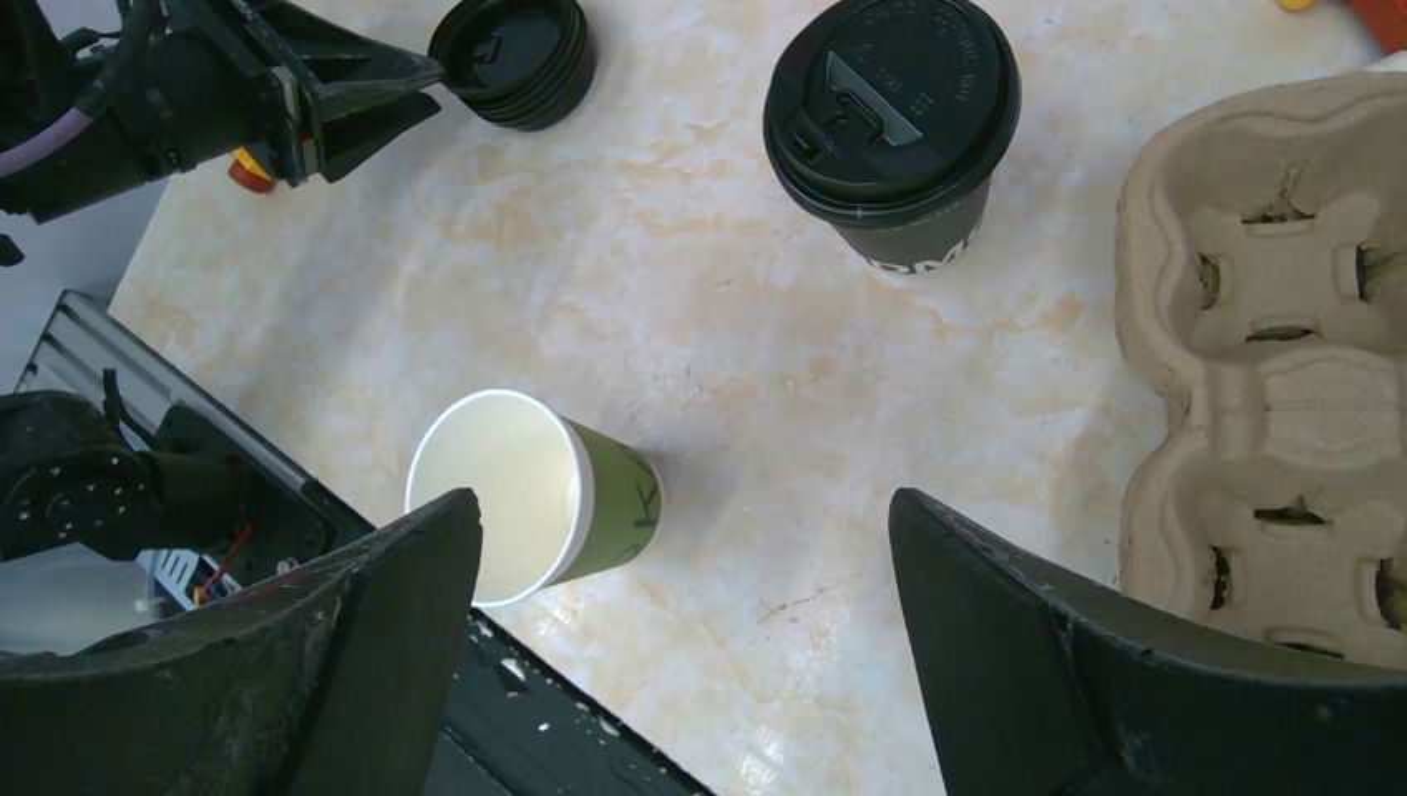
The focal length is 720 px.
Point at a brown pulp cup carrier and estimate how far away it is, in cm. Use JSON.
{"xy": [1263, 206], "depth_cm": 26.3}
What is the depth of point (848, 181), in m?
0.245
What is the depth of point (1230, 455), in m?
0.228
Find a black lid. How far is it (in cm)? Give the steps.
Location: (891, 111)
Endpoints: (765, 112), (1017, 112)
Span in pixels = 1017 - 765 = 252 px
Real span: about 8.6 cm
Depth = focal length * real span / span in pixels = 720 * 8.6 / 252 = 24.6 cm
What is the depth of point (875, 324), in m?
0.356
